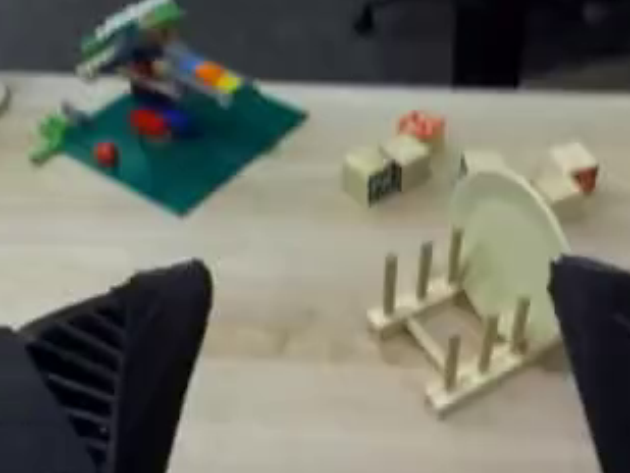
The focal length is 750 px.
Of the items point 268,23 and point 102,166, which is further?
point 268,23

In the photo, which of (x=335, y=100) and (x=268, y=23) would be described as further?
(x=268, y=23)

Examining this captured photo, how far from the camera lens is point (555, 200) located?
0.53 m

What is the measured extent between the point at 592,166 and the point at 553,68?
1759 mm

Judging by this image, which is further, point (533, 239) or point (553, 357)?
point (553, 357)

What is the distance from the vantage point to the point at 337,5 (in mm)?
2581

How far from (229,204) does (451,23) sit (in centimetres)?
205.6

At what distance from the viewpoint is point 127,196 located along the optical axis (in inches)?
23.92

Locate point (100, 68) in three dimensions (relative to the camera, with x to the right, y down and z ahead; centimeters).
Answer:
(-16.7, -13.2, 59.7)

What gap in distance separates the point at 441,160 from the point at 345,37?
6.211 feet

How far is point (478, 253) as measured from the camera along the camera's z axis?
1.564ft

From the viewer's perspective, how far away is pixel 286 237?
0.56 metres

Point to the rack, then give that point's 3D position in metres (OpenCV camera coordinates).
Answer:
[453,351], at (0.080, 0.067, 0.428)

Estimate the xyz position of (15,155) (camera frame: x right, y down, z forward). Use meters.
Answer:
(-0.252, -0.069, 0.652)

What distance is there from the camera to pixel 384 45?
237.6 centimetres

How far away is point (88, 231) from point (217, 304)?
0.427ft

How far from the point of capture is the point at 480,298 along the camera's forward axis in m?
0.49

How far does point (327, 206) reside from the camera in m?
0.59
